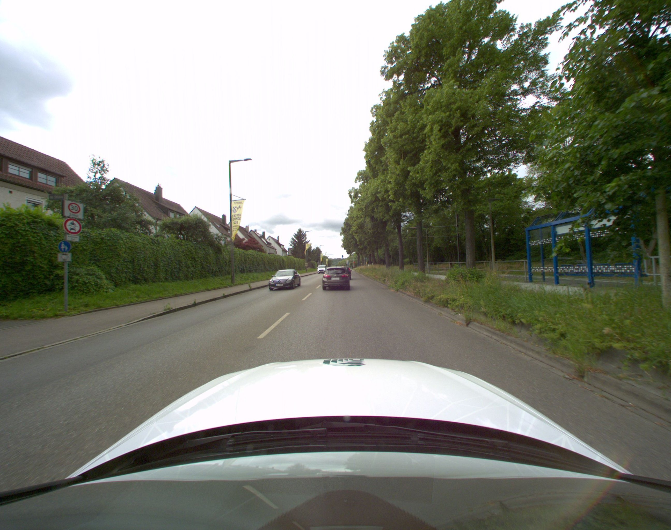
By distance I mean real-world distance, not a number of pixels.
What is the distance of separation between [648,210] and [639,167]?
166cm

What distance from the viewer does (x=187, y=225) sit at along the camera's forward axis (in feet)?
64.6

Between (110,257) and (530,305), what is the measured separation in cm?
1706

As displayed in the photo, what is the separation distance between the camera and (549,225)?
917cm

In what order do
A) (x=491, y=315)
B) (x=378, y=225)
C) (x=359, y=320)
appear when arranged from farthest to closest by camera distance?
(x=378, y=225), (x=359, y=320), (x=491, y=315)

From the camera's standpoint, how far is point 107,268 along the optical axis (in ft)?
40.3

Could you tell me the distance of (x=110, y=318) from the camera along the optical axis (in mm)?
8526

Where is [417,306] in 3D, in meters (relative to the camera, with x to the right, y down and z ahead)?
(2.84, 1.55, 9.15)

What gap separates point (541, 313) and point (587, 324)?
739mm

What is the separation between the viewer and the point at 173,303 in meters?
11.7

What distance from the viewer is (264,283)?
24.4 meters

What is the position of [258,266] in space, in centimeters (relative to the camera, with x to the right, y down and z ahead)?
(-1134, 44, 3472)

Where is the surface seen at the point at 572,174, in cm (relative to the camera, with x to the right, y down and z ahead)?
(411, -156, 444)

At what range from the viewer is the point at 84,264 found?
1156 cm

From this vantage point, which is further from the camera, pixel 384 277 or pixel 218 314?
pixel 384 277

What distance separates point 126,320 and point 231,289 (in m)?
10.0

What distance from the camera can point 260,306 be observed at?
33.5 feet

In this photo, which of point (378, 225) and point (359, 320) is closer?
point (359, 320)

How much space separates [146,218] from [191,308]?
1067 centimetres

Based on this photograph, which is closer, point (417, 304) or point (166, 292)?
point (417, 304)

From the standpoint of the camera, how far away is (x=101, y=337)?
6.56 meters

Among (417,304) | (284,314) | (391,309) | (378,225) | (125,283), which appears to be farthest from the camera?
(378,225)

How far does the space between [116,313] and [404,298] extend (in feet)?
37.4
